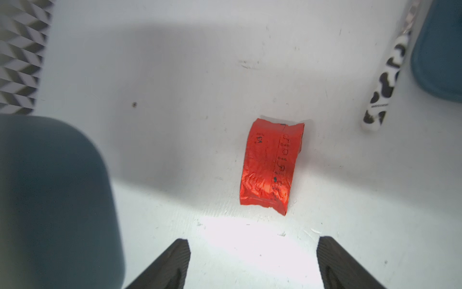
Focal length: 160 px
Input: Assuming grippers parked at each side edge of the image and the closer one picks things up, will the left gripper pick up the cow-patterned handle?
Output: no
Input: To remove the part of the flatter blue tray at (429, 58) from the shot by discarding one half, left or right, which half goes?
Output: right
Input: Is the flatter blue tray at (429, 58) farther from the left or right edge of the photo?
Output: left
